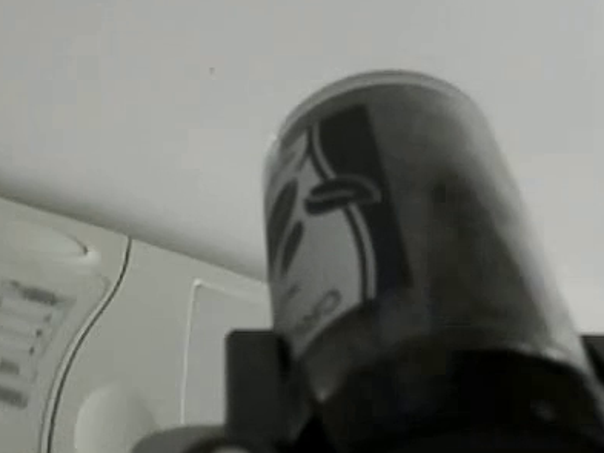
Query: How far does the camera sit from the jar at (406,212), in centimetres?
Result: 16.0 centimeters
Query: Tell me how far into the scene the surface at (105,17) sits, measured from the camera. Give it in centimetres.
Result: 45.8 centimeters
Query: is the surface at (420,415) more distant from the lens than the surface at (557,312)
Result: no
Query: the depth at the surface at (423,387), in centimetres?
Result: 13.1 centimeters
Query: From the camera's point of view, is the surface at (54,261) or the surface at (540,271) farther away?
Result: the surface at (54,261)
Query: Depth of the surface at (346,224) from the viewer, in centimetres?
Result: 16.2 centimeters
